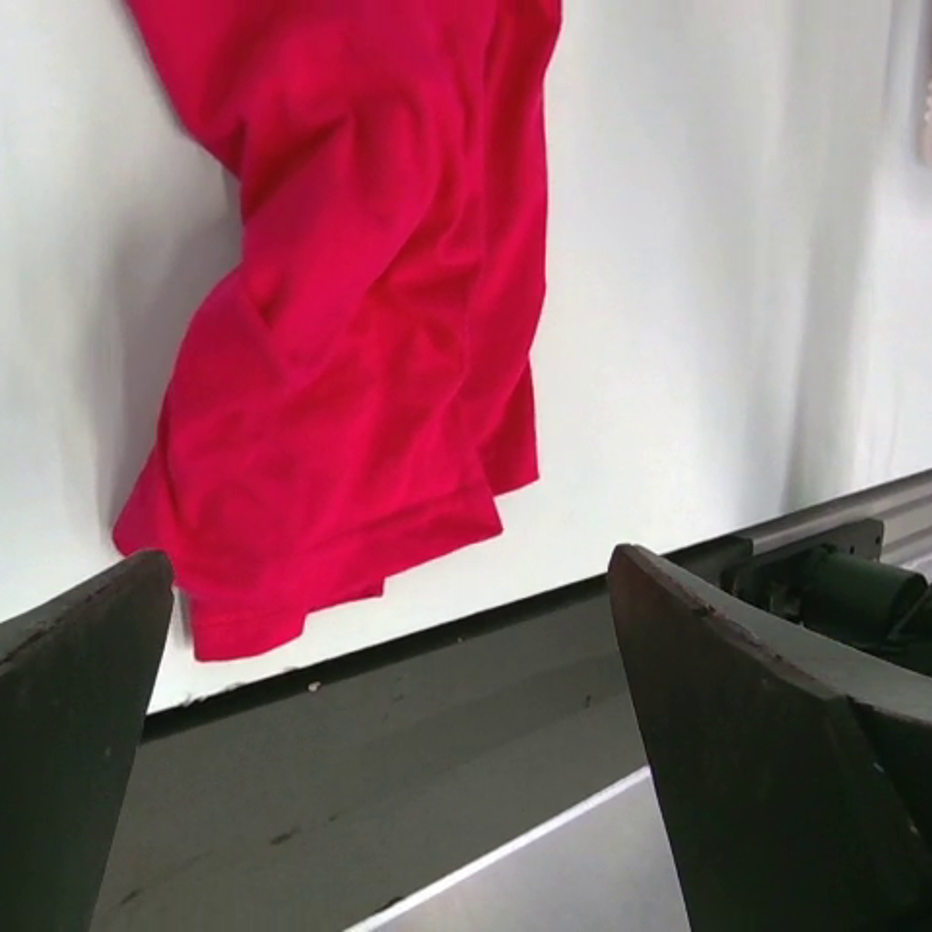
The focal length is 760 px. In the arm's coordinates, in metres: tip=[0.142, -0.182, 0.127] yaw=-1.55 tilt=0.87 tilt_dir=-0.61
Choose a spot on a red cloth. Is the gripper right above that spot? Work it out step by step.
Red cloth: pixel (344, 428)
Going straight down, the gripper lands at: (202, 473)
Offset right in the image: about 0.053 m
Offset up in the image: about 0.008 m
Image right, in the arm's axes = (cos(yaw), sin(yaw)) = (cos(-1.55), sin(-1.55)) = (0.021, -1.000)
Image up, in the arm's axes = (-sin(yaw), cos(yaw)) = (1.000, 0.021)
Move = offset right * image right + offset up * image up = 0.053 * (0.021, -1.000) + 0.008 * (1.000, 0.021) = (0.009, -0.053) m
Goal = tip + move = (0.142, -0.182) + (0.009, -0.053) = (0.151, -0.235) m
Distance to move = sqrt(0.009^2 + (-0.053)^2) = 0.054 m
Lined up (within 0.02 m)? 0.054 >= 0.02, so no
